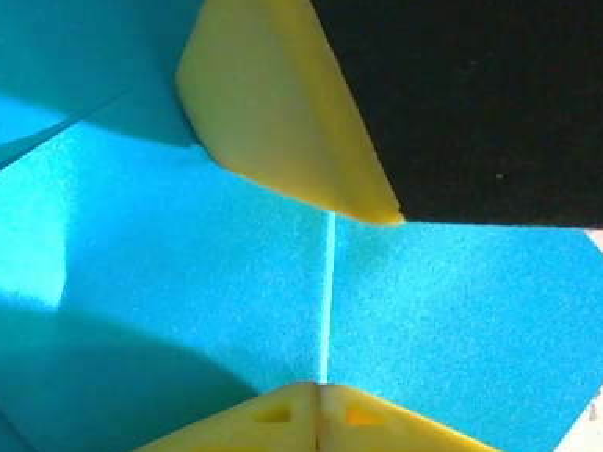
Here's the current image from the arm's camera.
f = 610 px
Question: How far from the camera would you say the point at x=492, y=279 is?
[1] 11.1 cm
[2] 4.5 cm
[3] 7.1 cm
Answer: [1] 11.1 cm

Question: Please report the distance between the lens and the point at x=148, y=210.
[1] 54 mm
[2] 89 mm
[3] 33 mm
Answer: [2] 89 mm

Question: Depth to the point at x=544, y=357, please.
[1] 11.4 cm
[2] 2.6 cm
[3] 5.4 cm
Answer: [1] 11.4 cm

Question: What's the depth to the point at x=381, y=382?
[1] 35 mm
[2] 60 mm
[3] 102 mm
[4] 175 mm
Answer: [3] 102 mm

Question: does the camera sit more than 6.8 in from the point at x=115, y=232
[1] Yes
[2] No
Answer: [2] No

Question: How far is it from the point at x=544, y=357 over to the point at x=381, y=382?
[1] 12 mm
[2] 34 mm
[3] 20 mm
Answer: [2] 34 mm

